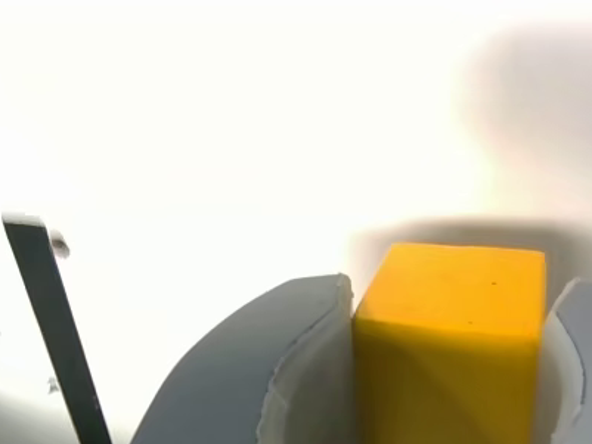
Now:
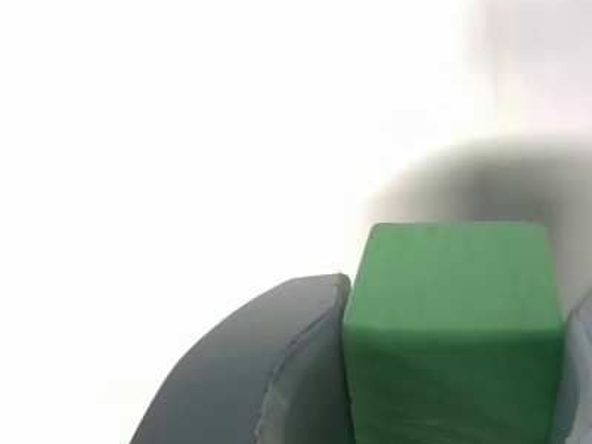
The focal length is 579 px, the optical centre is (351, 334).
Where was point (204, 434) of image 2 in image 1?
on the gripper
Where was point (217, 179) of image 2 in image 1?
out of view
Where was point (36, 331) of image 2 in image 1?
out of view
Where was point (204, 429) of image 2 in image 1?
on the gripper
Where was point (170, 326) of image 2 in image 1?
out of view
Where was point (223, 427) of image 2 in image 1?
on the gripper
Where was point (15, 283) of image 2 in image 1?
out of view
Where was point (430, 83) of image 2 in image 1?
out of view
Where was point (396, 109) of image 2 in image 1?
out of view
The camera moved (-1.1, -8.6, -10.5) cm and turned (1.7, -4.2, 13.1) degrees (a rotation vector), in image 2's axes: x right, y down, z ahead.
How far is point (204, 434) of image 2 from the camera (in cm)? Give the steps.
Match in image 1: it moves with the camera, so can't triangulate
Depth ≈ 8.0 cm
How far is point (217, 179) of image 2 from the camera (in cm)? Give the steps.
Match in image 1: out of view, so can't triangulate
Depth ≈ 24.0 cm
